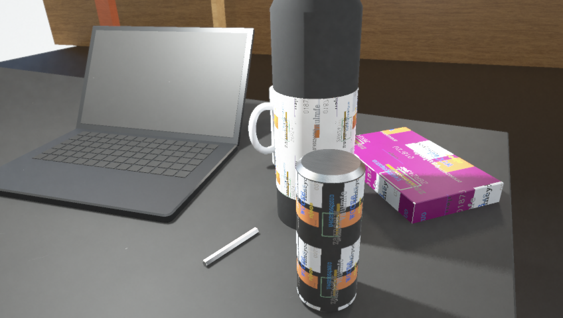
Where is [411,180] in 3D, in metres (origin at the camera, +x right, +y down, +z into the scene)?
(0.159, 0.026, 0.485)

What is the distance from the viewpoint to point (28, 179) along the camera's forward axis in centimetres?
54.8

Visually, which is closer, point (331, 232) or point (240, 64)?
point (331, 232)

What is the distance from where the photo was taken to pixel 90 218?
47.9cm

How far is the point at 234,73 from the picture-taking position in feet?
2.140

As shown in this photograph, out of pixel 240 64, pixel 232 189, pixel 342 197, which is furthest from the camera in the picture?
pixel 240 64

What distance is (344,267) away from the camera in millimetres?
317

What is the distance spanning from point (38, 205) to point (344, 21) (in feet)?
1.446

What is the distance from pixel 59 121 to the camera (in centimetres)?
79.2

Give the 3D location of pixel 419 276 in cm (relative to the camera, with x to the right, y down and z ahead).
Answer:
(13.1, 11.2, 37.6)

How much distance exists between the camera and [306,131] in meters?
0.390

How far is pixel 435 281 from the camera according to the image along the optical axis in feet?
1.213

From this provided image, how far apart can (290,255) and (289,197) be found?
6.3cm

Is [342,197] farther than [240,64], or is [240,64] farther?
[240,64]

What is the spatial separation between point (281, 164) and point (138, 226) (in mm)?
184

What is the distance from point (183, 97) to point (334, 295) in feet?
1.503

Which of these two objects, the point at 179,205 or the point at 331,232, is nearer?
the point at 331,232

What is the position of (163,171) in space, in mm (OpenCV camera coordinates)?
(-165, 18, 557)

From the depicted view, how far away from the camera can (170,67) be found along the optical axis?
2.247 ft

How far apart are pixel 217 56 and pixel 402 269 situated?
0.454 meters

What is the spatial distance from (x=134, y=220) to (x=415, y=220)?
32.8 centimetres

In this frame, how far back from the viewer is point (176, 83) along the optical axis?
0.678 metres

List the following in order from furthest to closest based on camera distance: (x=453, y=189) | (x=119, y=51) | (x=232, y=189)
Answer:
(x=119, y=51) → (x=232, y=189) → (x=453, y=189)
